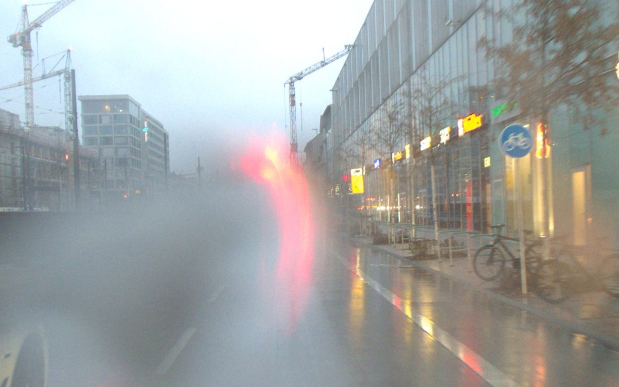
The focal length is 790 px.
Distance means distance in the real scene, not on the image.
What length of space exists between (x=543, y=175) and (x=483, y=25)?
2.71 m

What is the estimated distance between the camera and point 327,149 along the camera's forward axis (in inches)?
1678

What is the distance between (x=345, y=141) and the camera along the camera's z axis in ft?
140

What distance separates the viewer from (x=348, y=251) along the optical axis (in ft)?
139

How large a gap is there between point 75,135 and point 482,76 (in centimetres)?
3863

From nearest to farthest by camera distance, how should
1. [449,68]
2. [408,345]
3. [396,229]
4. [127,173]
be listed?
[449,68], [396,229], [408,345], [127,173]

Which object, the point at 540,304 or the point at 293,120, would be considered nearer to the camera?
the point at 540,304

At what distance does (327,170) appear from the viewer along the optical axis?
42.6 m

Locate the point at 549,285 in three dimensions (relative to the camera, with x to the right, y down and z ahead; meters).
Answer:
(4.25, 1.55, 13.82)

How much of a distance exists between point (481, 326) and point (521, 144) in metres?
3.15

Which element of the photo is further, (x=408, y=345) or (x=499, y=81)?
(x=408, y=345)

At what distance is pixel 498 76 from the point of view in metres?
15.5

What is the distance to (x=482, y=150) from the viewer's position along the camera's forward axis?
14.0 meters

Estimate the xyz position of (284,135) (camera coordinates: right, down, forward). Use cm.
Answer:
(-133, -299, 4246)

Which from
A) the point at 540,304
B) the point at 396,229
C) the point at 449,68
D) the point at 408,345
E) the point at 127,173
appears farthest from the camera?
the point at 127,173

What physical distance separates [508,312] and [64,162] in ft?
115

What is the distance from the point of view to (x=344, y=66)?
42080 millimetres

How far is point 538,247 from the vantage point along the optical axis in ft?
45.3

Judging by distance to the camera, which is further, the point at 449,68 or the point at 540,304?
the point at 449,68

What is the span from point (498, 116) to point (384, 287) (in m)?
28.9

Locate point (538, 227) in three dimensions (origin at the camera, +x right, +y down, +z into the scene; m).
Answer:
(4.04, 0.57, 13.79)

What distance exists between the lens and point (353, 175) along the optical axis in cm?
4256

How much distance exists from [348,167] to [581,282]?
28.9 m
